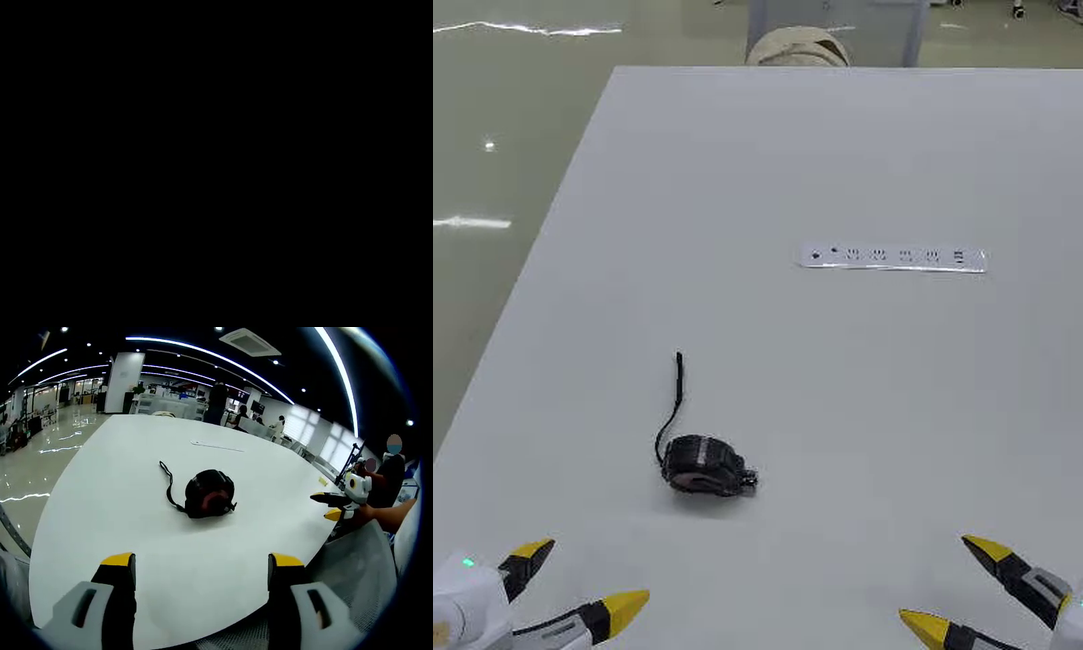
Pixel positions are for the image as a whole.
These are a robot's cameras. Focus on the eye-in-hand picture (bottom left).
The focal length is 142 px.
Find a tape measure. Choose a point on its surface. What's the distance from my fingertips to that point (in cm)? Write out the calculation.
Where the fingertips would meet: at (212, 557), depth ≈ 11.6 cm
Tape measure: at (209, 493), depth ≈ 22.6 cm
Forward = object depth − fingertip depth = 22.6 − 11.6 = 11.0 cm
Right of the fingertips ≈ -0.2 cm
Down from the fingertips ≈ -5.4 cm
Straight-line distance = √(forward² + right² + down²) = √(11.0² + (-0.2)² + (-5.4)²) = 12.3 cm
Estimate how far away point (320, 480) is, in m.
0.924
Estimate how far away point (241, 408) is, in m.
3.026
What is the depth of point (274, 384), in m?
3.984
